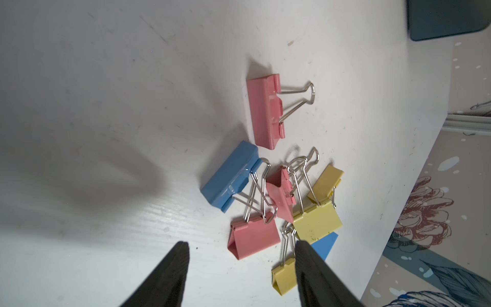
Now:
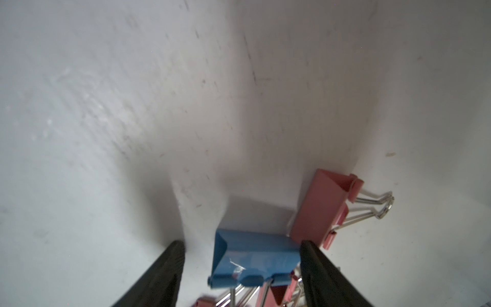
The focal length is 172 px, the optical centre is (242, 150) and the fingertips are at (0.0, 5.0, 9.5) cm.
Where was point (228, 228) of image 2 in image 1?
[218, 167]
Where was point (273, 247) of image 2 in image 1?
[243, 158]
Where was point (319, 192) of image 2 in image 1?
[255, 97]
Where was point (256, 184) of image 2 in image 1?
[215, 115]
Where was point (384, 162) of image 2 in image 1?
[290, 50]
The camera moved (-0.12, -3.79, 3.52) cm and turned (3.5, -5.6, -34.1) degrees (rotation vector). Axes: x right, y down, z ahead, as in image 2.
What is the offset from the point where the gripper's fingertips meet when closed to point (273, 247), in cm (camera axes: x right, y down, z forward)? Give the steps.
In image 1: (243, 158)
Lens distortion: small
Without the rotation = (243, 158) rotated by (-3.5, 5.6, 34.1) degrees = (251, 172)
Disparity in y = 172 - 247 = -75 px
Pixels from centre = 172 - 150 = 22 px
Depth = (focal length * move down - pixels from centre * move ahead) / disparity = (172 * (-3.79) - 22 * 3.52) / (-75) = (-651.88 - 77.44) / (-75) = -729.32 / (-75) = 9.7 cm
Right of the camera ~ 1.8 cm
Down from the camera ~ 5.1 cm
Offset = (right, down, depth) - fingertips = (1.8, 5.1, 9.7) - (0.0, 5.0, 9.5) = (1.8, 0.1, 0.2) cm
If I closed now, would that point be between the fingertips? yes
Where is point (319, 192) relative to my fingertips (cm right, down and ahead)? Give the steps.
In image 1: (255, 97)
Lens distortion: small, but non-square pixels can throw off triangulation
Estimated depth ~ 9.7 cm
Right of the camera ~ 4.3 cm
Down from the camera ~ 2.2 cm
Offset = (right, down, depth) - fingertips = (4.3, 2.2, 9.7) - (0.0, 5.0, 9.5) = (4.3, -2.8, 0.2) cm
If I closed now, would that point be between the fingertips? no
